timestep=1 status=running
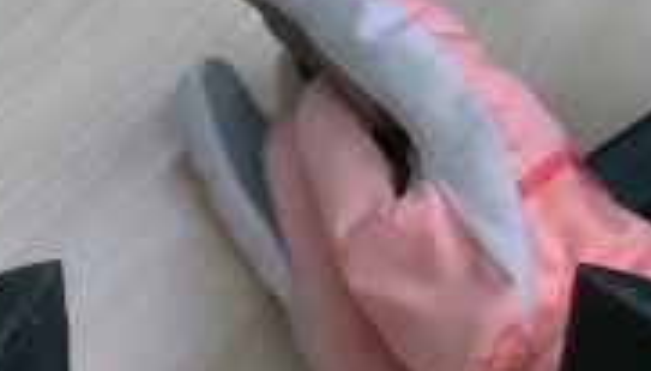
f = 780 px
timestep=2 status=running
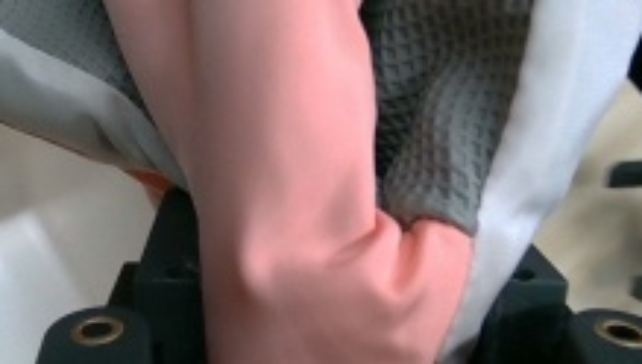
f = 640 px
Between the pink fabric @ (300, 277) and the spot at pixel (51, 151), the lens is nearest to the pink fabric @ (300, 277).
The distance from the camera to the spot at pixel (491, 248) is 7.5 cm.
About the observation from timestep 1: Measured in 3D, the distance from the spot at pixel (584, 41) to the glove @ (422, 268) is 20.6 cm.
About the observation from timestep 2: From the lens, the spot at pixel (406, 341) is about 7.0 cm away.
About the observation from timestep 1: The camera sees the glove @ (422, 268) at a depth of 17.8 cm.
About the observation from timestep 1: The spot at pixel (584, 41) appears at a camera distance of 34.8 cm.
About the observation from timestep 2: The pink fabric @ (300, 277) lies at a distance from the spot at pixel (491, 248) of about 2.3 cm.
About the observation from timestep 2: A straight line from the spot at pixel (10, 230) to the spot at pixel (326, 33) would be 28.9 cm long.
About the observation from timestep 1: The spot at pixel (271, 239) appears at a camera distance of 22.2 cm.
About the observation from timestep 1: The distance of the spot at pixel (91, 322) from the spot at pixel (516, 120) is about 12.3 cm.
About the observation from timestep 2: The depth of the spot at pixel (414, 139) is 7.7 cm.
